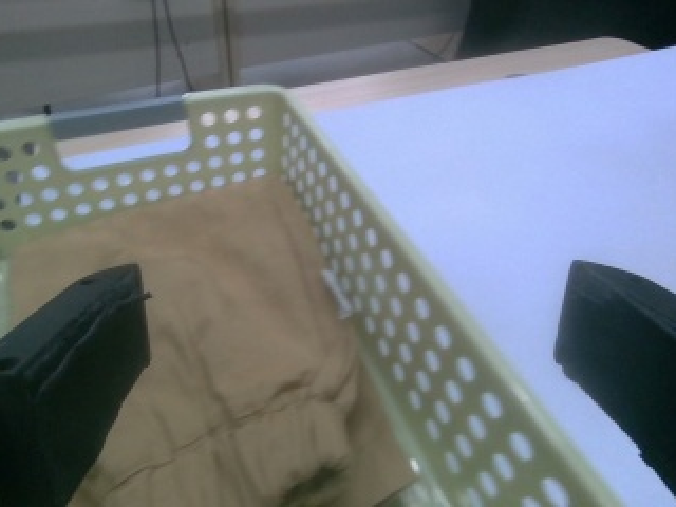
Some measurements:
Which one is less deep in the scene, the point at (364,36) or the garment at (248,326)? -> Looking at the point at (364,36) and the garment at (248,326), the camera sits closer to the garment at (248,326).
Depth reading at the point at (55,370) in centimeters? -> The estimated depth of the point at (55,370) from the camera is 6.3 cm.
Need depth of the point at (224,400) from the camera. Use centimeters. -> The point at (224,400) lies at roughly 18.8 cm from the camera.
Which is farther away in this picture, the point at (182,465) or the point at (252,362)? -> In terms of distance to the camera, between the point at (182,465) and the point at (252,362) the larger belongs to the point at (252,362).
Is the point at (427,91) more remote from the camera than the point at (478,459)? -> yes
